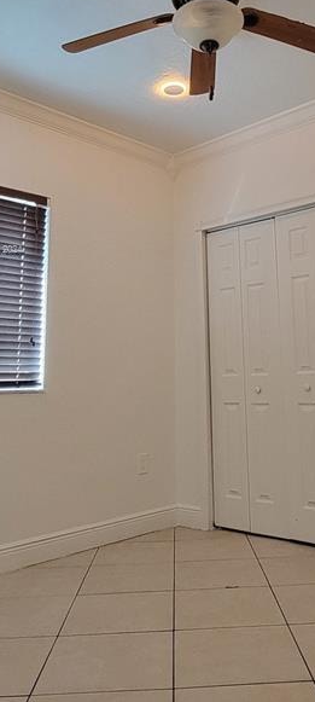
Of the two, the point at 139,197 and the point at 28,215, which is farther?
the point at 139,197

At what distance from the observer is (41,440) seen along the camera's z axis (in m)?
3.61

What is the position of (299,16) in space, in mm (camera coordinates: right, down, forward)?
(697, -1652, 2483)

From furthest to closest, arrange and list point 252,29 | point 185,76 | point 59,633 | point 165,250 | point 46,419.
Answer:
point 165,250
point 46,419
point 185,76
point 59,633
point 252,29

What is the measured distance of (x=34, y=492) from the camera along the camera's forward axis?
3.58 meters

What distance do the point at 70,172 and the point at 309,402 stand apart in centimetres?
220

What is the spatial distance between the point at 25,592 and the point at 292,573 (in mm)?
1350

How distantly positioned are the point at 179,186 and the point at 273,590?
9.56 ft

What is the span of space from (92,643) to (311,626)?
2.88 feet

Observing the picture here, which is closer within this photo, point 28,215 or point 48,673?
point 48,673

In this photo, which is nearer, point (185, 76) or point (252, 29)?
point (252, 29)

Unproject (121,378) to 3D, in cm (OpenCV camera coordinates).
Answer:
(-24, 15, 405)

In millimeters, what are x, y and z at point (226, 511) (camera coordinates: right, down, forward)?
(496, 1066, 4157)

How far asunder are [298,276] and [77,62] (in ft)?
6.23

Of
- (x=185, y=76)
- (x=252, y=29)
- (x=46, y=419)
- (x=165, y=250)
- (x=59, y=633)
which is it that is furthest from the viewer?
(x=165, y=250)

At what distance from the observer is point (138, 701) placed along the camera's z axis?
6.70 feet

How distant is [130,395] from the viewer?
4.11m

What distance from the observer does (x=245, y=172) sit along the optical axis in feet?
12.9

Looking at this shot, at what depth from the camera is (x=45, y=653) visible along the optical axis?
2414 mm

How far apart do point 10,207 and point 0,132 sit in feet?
1.53

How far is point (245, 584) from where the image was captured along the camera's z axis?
3.03 metres

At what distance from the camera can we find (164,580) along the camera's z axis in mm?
3153

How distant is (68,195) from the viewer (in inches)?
148
